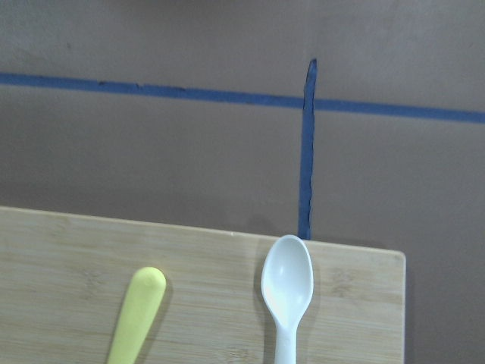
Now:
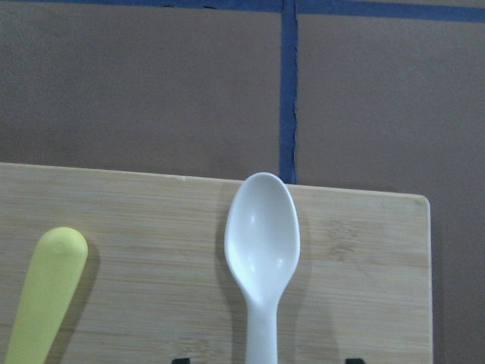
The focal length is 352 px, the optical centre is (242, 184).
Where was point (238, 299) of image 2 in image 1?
[268, 322]
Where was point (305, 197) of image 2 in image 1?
[317, 251]
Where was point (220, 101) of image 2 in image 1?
[257, 174]
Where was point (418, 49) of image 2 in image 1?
[403, 139]
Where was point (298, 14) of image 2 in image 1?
[315, 111]
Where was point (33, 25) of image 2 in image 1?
[121, 112]
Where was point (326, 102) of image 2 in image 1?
[334, 178]
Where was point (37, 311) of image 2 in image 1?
[133, 325]
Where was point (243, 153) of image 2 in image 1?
[272, 214]
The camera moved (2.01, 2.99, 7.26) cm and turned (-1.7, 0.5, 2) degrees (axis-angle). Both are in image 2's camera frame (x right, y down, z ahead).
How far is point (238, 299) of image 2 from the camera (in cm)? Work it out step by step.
Match in image 1: (268, 322)
Lens distortion: small
Corrected for the turn = (268, 322) rotated by (1.7, -0.5, -2) degrees = (269, 309)
Disparity in x = 269 − 238 = 31 px
Pixels from centre = 269 − 242 = 27 px
Depth = (focal length × move right − pixels from centre × move ahead) / disparity = (352 × 2.01 − 27 × 7.26) / 31 = (707.52 − 196.02) / 31 = 511.5 / 31 = 16.5 cm
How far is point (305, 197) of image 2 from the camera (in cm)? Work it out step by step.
Match in image 1: (317, 251)
Lens distortion: small
Corrected for the turn = (317, 251) rotated by (1.7, -0.5, -2) degrees = (316, 238)
Disparity in y = 238 − 197 = 41 px
Pixels from centre = 238 − 184 = 54 px
Depth = (focal length × move down − pixels from centre × move ahead) / disparity = (352 × 2.99 − 54 × 7.26) / 41 = (1052.48 − 392.04) / 41 = 660.44 / 41 = 16.1 cm
